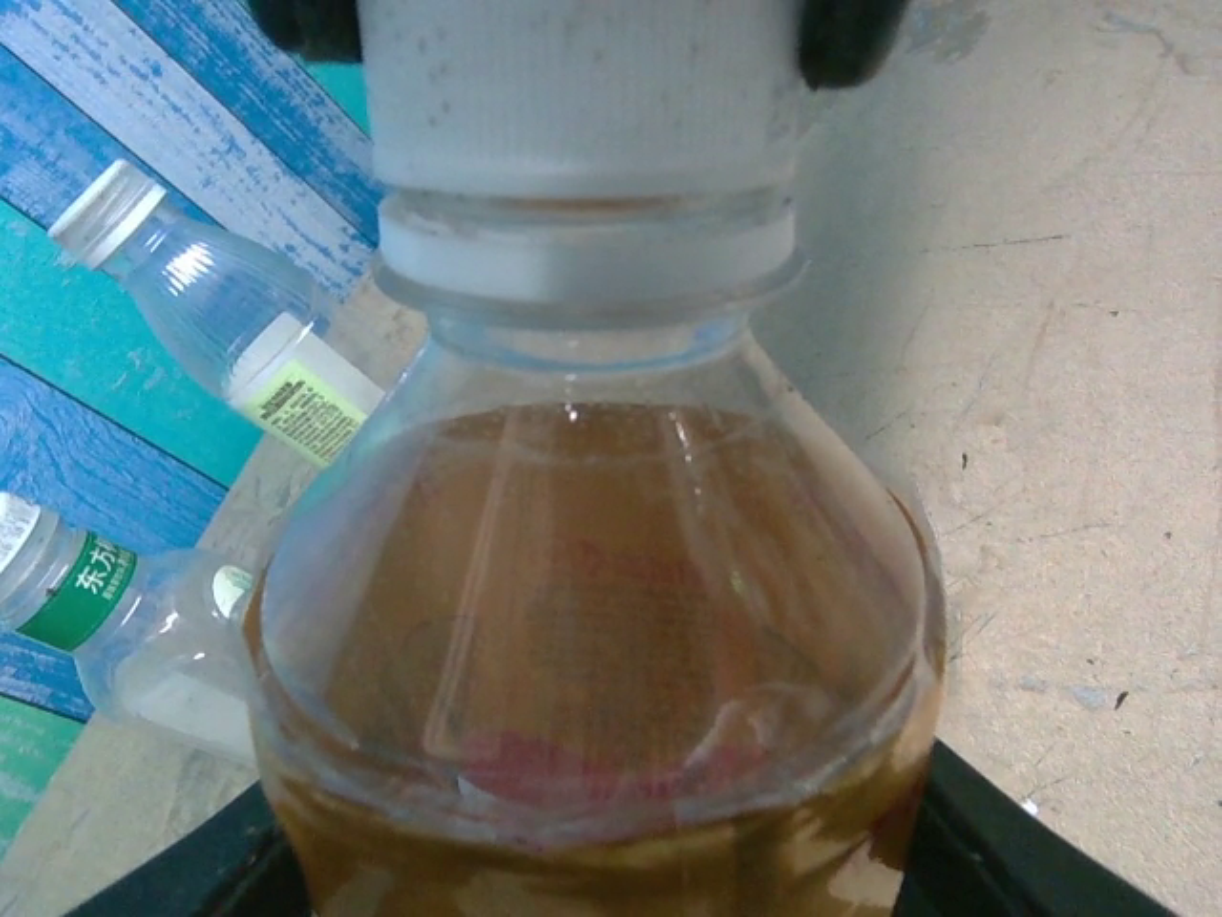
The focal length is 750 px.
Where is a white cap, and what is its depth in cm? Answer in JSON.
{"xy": [111, 209], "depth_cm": 25.9}
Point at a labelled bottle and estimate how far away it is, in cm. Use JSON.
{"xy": [231, 306], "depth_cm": 28.5}
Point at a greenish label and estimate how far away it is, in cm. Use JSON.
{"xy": [90, 591], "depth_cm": 25.4}
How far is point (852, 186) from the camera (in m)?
0.35
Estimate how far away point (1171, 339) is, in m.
0.22
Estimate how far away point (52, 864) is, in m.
0.41
